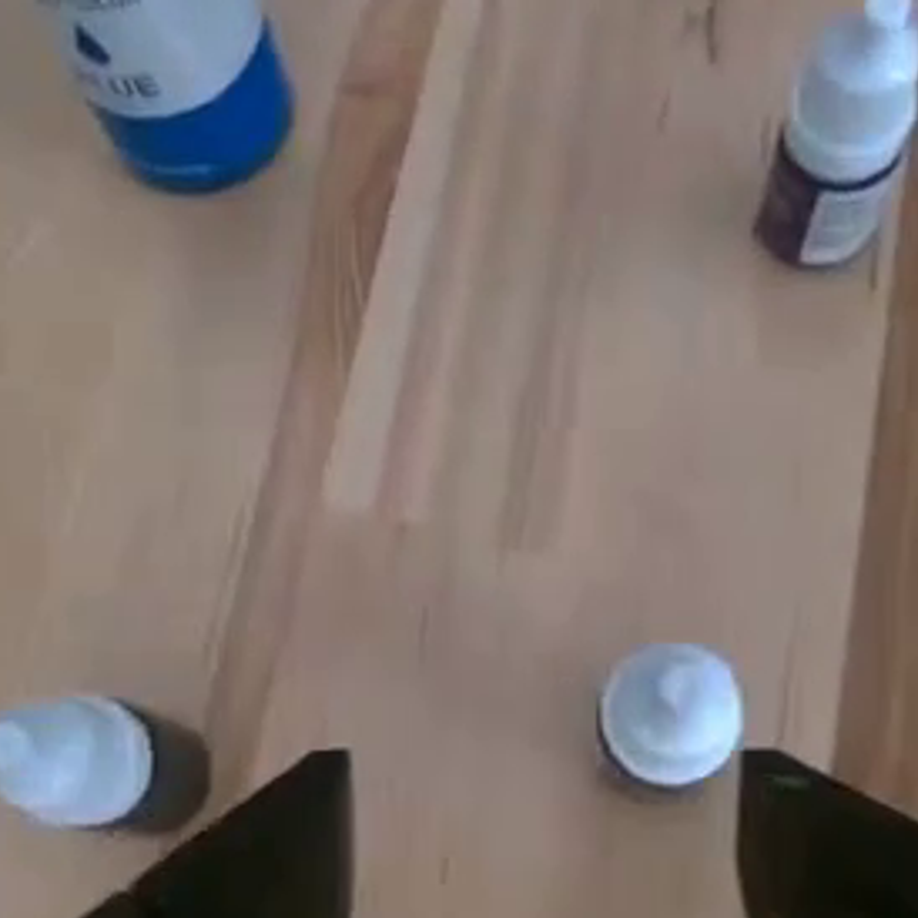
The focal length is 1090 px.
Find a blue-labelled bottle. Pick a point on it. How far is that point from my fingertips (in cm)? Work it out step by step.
Where the fingertips would meet: at (558, 792), depth ≈ 10.9 cm
Blue-labelled bottle: at (179, 68), depth ≈ 16.9 cm
Ahead = object depth - fingertip depth = 16.9 - 10.9 = 6.0 cm
Right of the fingertips ≈ -5.3 cm
Down from the fingertips ≈ -10.3 cm
Straight-line distance = √(ahead² + right² + down²) = √(6.0² + (-5.3)² + (-10.3)²) = 13.0 cm
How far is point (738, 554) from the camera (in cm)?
17.3
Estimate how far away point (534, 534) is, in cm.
17.7
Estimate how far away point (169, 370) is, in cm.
19.2
